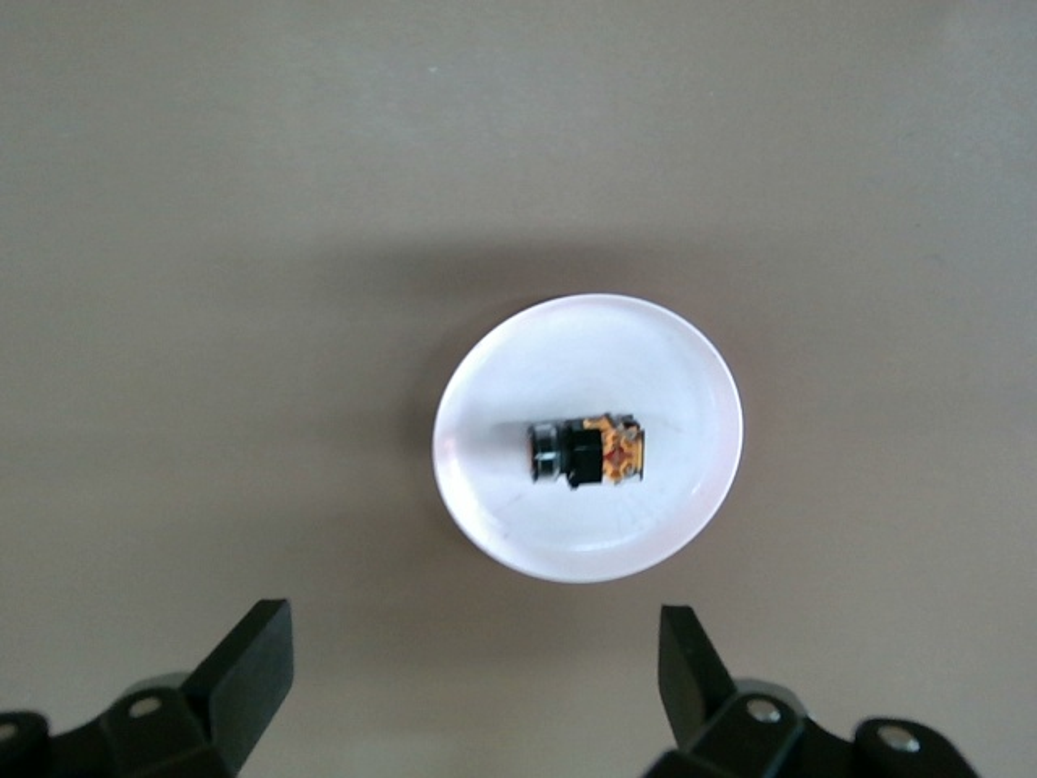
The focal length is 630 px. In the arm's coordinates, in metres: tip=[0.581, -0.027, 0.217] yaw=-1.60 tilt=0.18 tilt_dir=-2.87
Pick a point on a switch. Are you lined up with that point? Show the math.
Switch: at (587, 453)
Going straight down, the gripper lands at: (479, 387)
Gap right in the picture ≈ 0.061 m
Gap up in the picture ≈ -0.033 m
Picture right, in the arm's axes = (cos(yaw), sin(yaw)) = (cos(-1.60), sin(-1.60)) = (-0.029, -1.000)
Picture up, in the arm's axes = (-sin(yaw), cos(yaw)) = (1.000, -0.029)
Move = gap right * picture right + gap up * picture up = 0.061 * (-0.029, -1.000) + (-0.033) * (1.000, -0.029) = (-0.035, -0.060) m
New position = tip + move = (0.581, -0.027) + (-0.035, -0.060) = (0.546, -0.087) m
Distance to move = sqrt((-0.035)^2 + (-0.060)^2) = 0.069 m
Lined up (within 0.02 m)? 0.069 >= 0.02, so no
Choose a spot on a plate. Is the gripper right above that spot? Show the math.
Plate: at (681, 391)
Going straight down, the gripper lands at: (479, 387)
Gap right in the picture ≈ 0.123 m
Gap up in the picture ≈ -0.006 m
Picture right, in the arm's axes = (cos(yaw), sin(yaw)) = (cos(-1.60), sin(-1.60)) = (-0.029, -1.000)
Picture up, in the arm's axes = (-sin(yaw), cos(yaw)) = (1.000, -0.029)
Move = gap right * picture right + gap up * picture up = 0.123 * (-0.029, -1.000) + (-0.006) * (1.000, -0.029) = (-0.010, -0.123) m
New position = tip + move = (0.581, -0.027) + (-0.010, -0.123) = (0.571, -0.150) m
Distance to move = sqrt((-0.010)^2 + (-0.123)^2) = 0.123 m
Lined up (within 0.02 m)? 0.123 >= 0.02, so no
